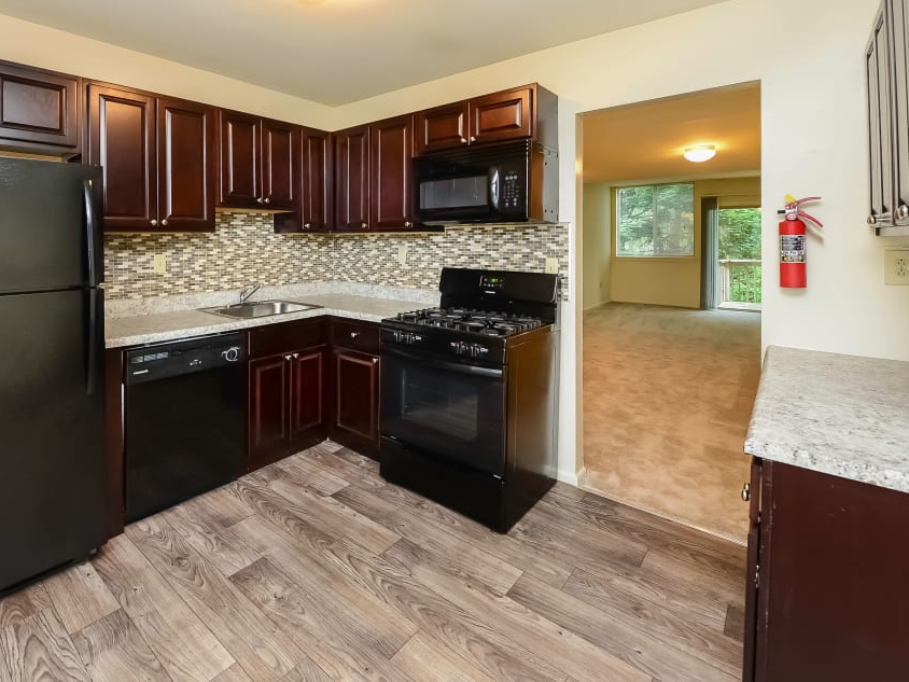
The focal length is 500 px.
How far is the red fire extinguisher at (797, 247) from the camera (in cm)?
199.6
